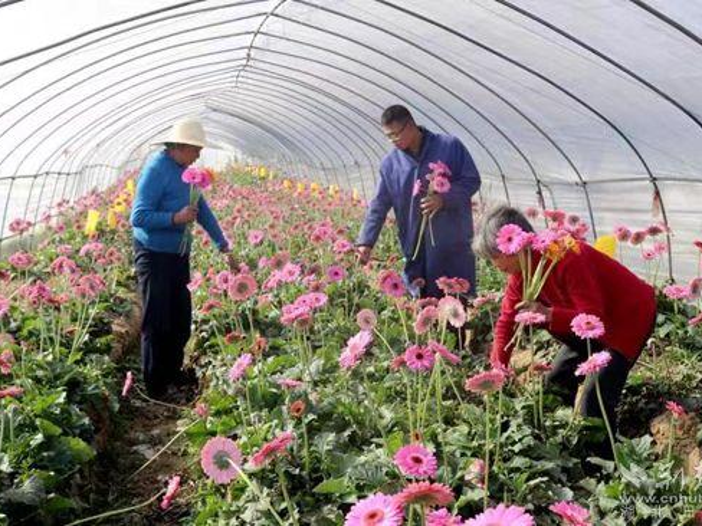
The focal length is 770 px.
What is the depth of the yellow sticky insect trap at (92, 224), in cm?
779.7
